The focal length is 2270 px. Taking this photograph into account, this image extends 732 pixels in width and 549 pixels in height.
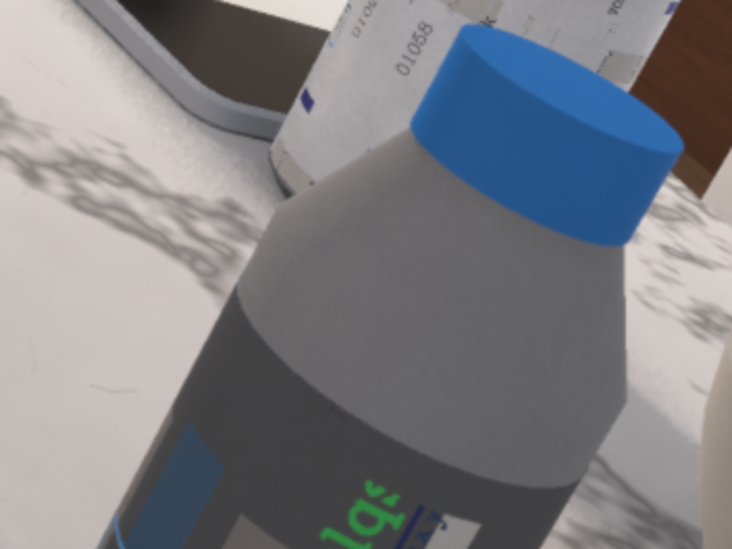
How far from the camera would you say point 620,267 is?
10.76 inches

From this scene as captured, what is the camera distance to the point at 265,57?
588 millimetres

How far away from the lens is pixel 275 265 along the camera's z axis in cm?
27.0

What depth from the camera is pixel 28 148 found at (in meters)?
0.468

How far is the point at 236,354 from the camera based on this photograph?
10.71 inches

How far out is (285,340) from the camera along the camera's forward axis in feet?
0.872

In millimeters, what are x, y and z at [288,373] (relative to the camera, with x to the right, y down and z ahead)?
(-9, 11, 265)

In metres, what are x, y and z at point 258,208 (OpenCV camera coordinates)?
(-0.024, -0.015, 0.505)

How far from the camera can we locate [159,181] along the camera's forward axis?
48.9 cm

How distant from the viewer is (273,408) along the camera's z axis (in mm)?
266

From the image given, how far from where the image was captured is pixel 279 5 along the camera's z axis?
0.682 meters

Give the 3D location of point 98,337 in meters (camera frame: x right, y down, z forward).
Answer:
(-0.047, 0.011, 0.401)
